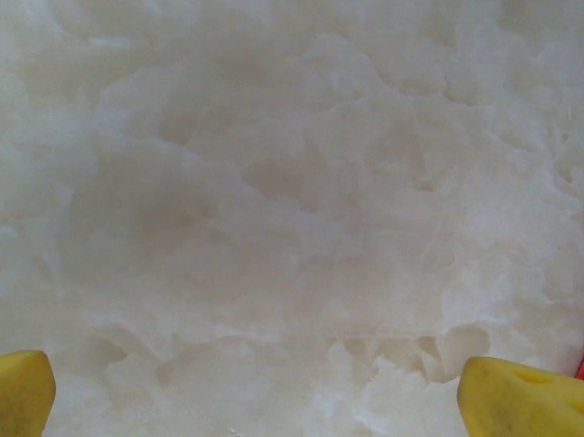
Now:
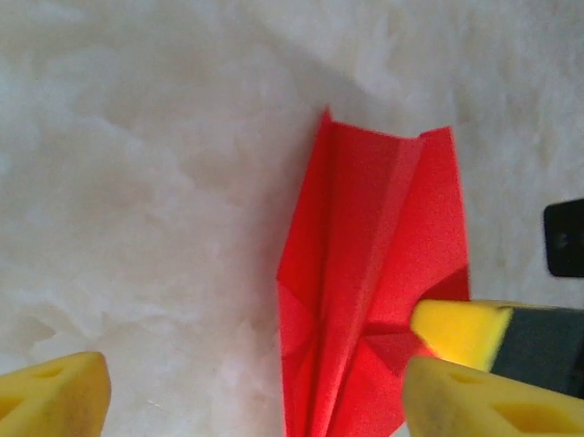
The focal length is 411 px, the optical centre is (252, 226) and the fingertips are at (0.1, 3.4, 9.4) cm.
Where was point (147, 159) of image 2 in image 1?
[207, 172]
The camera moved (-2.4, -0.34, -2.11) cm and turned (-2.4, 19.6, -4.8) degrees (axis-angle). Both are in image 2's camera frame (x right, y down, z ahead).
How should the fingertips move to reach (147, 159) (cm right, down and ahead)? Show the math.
Same point in image 1: (207, 172)
Lens distortion: small
Without the rotation = (207, 172) rotated by (2.4, -19.6, 4.8) degrees = (58, 137)
Disparity in x = 58 - 147 = -89 px
Pixels from centre = 58 - 252 = -194 px
Depth = (focal length × move right - pixels from centre × move ahead) / disparity = (411 × (-2.4) - (-194) × (-2.11)) / (-89) = (-986.4 - 409.34) / (-89) = -1395.74 / (-89) = 15.7 cm
Right of the camera = (x - centre x) × depth / focal length = (147 - 252) × 15.7 / 411 = -4.0 cm
Down from the camera = (y - centre y) × depth / focal length = (159 - 226) × 15.7 / 411 = -2.6 cm
Offset = (right, down, depth) - fingertips = (-4.0, -2.6, 15.7) - (0.1, 3.4, 9.4) = (-4.1, -6.0, 6.3) cm
Is that point where the fingertips would close? no
